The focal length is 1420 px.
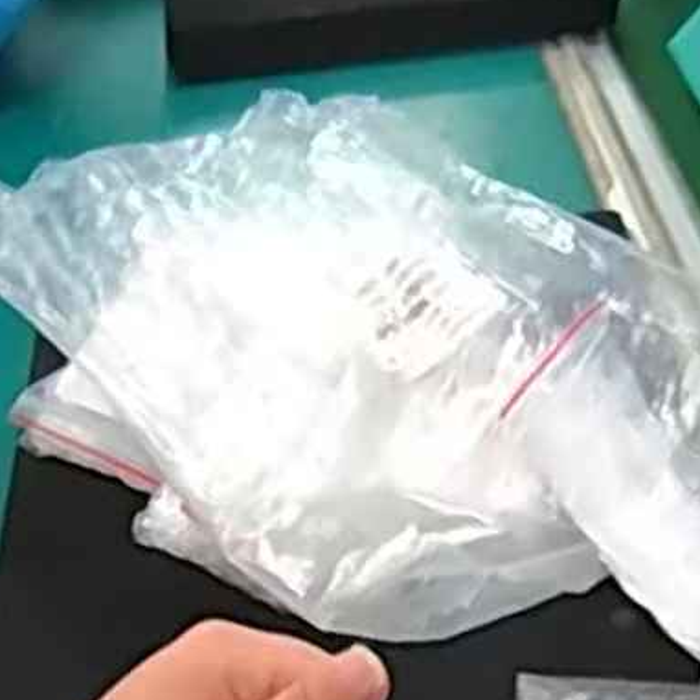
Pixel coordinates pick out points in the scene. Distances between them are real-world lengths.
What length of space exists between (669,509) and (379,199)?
0.538ft

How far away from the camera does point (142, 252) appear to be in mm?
506

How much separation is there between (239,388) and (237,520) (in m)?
0.067

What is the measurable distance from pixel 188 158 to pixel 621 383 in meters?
0.202

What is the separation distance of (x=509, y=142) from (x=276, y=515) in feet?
1.041

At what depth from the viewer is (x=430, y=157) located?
0.578 metres

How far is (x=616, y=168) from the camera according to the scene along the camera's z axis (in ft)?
2.205

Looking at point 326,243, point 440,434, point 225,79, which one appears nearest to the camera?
point 440,434

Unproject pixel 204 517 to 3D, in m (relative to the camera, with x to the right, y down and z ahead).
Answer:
(-0.042, 0.048, 0.423)

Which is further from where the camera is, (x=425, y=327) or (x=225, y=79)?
(x=225, y=79)

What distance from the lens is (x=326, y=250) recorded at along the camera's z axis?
0.509 meters

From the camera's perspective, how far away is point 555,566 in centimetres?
41.9

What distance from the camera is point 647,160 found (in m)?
0.683

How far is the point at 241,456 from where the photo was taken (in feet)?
1.437

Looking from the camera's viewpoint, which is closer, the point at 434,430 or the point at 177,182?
the point at 434,430

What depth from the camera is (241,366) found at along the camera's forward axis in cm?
48.1

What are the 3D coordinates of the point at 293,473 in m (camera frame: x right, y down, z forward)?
(-0.017, 0.036, 0.437)

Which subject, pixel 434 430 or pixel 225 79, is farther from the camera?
pixel 225 79

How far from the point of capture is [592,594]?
44.7 cm

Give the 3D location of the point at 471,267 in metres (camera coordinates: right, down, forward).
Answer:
(0.043, -0.030, 0.505)

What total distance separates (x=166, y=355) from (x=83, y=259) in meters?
0.058

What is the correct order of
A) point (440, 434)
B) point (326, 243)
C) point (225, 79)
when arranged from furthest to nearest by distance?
point (225, 79) → point (326, 243) → point (440, 434)

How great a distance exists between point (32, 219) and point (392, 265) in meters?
0.129
